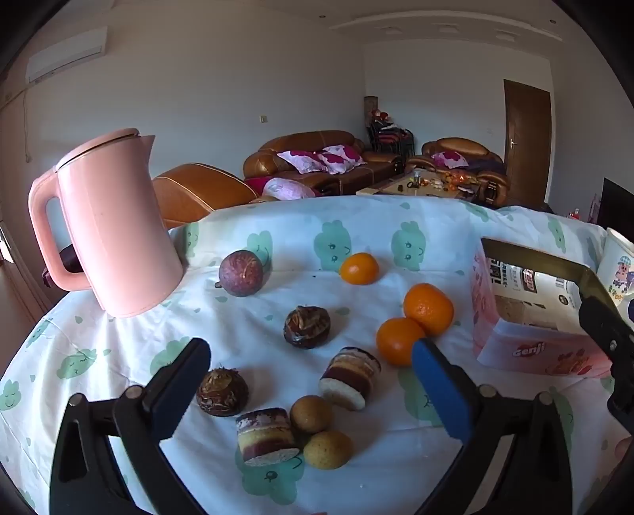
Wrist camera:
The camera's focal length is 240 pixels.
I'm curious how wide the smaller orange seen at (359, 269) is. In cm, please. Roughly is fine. about 4 centimeters
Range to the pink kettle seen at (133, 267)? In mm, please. about 228 millimeters
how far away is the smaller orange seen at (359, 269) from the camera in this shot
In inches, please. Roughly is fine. about 10 inches
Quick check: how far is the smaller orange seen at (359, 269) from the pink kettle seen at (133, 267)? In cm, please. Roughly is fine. about 26 centimeters
